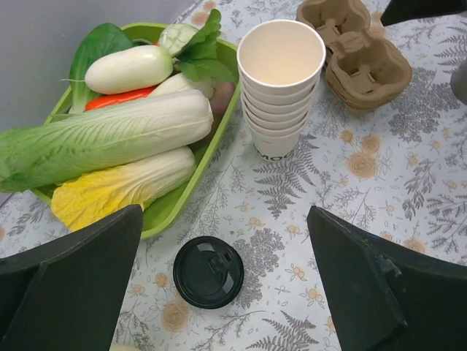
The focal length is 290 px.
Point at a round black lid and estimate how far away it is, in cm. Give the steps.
Position in the image: (209, 271)
Opposite edges: (208, 235), (208, 308)
Apparent span = 308 − 235 = 73 px
Actual span ≈ 9.4 cm
Distance = focal length × actual span / apparent span = 290 × 9.4 / 73 = 37.3 cm
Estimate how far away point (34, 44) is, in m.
0.44
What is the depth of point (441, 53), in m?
0.51
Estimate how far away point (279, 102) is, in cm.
30.0
